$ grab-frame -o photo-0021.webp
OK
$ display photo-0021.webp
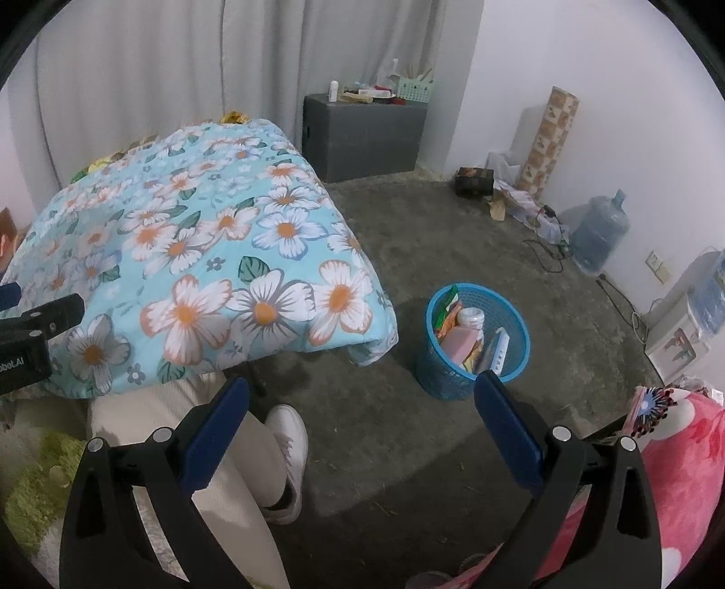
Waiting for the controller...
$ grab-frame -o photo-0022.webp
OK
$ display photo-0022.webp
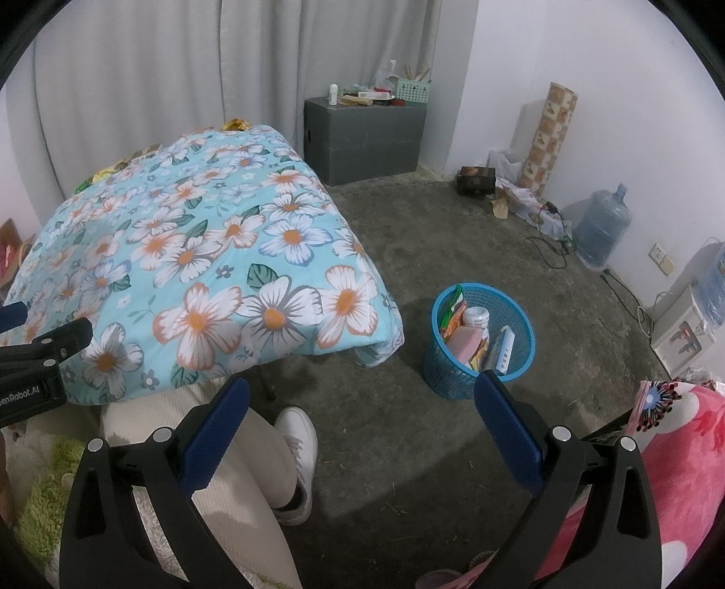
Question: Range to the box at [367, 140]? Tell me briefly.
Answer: Around 119.7 cm.

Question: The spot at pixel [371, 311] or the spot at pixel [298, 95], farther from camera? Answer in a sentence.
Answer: I think the spot at pixel [298, 95].

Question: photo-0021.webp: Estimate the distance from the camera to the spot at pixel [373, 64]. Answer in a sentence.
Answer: It's about 114.2 cm away.

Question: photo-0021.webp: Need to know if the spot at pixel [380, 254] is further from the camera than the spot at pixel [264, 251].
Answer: Yep.

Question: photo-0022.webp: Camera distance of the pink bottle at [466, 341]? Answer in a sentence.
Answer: It's roughly 59.7 cm from the lens.

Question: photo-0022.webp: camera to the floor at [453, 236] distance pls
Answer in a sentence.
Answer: I'd estimate 111.3 cm.

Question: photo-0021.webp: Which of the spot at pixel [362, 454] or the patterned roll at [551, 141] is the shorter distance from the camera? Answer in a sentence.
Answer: The spot at pixel [362, 454] is nearer the lens.

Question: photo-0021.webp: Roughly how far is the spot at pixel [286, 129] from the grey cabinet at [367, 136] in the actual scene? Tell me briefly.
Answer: Around 40.2 cm, point to point.

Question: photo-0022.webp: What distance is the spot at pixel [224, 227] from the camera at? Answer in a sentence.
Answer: It's about 26.8 cm away.

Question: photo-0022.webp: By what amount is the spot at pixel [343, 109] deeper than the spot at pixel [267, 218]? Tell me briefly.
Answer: Looks like 73.6 cm.

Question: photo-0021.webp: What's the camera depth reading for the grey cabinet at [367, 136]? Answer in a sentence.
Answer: It's roughly 117.9 cm from the lens.

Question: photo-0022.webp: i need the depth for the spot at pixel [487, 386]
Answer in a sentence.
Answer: Its depth is about 9.6 cm.

